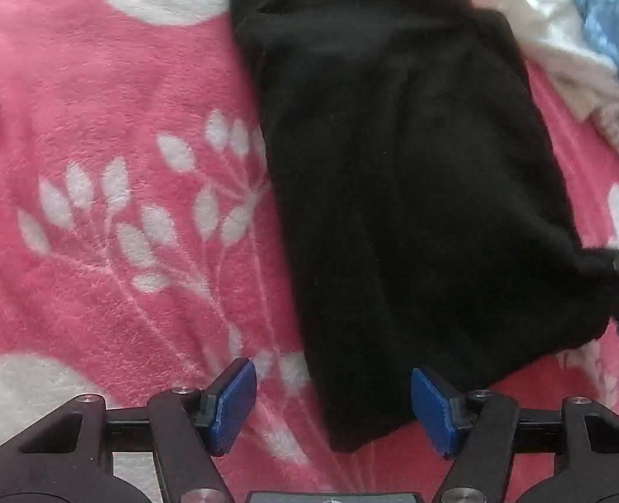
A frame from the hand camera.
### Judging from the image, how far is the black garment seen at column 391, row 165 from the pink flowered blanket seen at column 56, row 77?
Around 17.6 centimeters.

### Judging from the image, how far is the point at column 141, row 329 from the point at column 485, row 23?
Around 31.6 centimeters.

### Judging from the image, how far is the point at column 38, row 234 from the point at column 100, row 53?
Around 10.2 centimeters.

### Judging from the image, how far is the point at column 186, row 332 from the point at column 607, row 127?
Around 47.1 centimeters.

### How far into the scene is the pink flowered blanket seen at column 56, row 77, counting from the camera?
Around 18.1 centimeters.

